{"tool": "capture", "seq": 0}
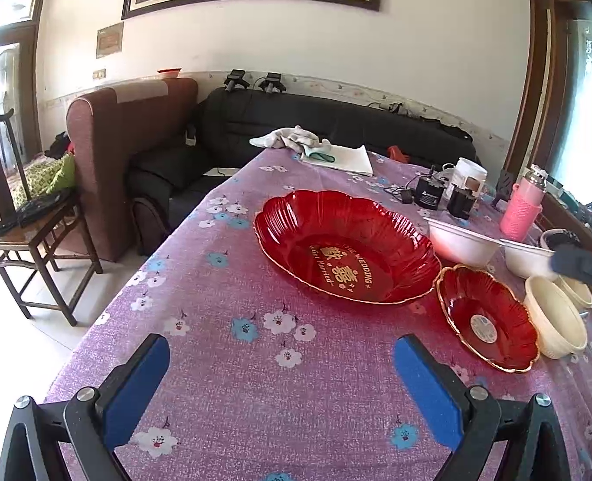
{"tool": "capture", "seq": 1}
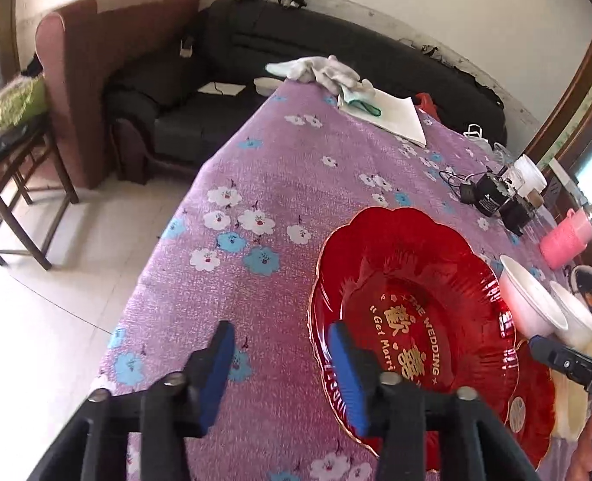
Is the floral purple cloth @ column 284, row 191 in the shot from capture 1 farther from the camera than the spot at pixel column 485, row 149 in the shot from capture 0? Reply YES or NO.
NO.
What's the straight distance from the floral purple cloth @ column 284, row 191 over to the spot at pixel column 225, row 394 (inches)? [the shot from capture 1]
6.7
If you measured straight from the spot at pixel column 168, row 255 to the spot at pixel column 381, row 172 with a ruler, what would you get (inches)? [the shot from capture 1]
10.4
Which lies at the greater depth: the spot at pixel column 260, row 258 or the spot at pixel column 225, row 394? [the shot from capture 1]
spot at pixel column 260, row 258
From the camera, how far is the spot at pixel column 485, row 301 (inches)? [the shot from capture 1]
7.6
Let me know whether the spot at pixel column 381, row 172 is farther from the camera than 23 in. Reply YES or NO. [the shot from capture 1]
NO.
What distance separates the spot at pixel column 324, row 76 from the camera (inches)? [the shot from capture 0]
59.6
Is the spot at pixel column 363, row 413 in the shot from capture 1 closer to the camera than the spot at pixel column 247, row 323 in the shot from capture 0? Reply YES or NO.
YES.
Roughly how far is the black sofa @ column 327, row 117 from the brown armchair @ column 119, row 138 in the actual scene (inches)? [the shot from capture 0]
44.8
